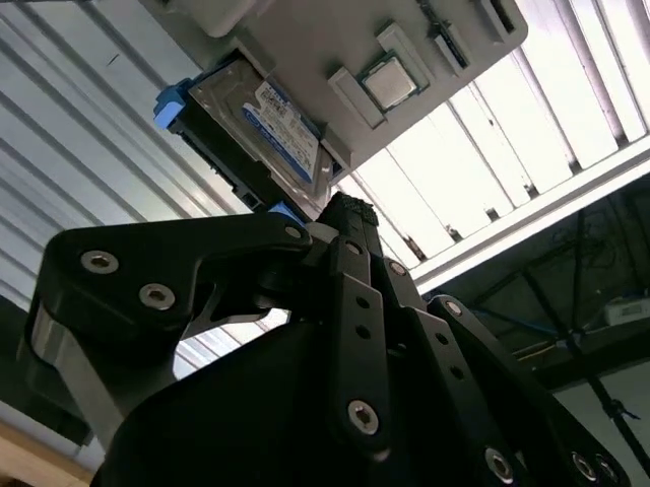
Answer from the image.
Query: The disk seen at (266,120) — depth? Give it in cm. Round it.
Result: About 25 cm.
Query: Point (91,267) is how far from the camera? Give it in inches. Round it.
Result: About 3 in.
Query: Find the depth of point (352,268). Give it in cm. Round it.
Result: About 11 cm.
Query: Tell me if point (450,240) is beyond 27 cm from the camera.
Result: Yes.
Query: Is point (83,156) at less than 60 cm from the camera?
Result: Yes.
